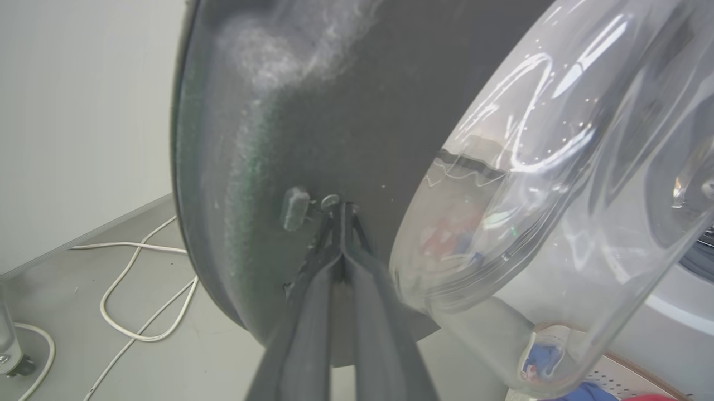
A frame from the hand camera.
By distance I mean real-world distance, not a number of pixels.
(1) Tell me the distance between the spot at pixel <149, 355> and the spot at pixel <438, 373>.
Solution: roughly 56.6 cm
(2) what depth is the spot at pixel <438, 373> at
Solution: roughly 53.3 cm
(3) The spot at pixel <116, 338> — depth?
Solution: roughly 52.2 cm
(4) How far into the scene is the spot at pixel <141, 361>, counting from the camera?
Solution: roughly 50.3 cm
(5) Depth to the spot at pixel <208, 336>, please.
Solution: roughly 54.7 cm
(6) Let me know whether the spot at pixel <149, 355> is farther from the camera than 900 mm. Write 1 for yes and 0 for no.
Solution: 0
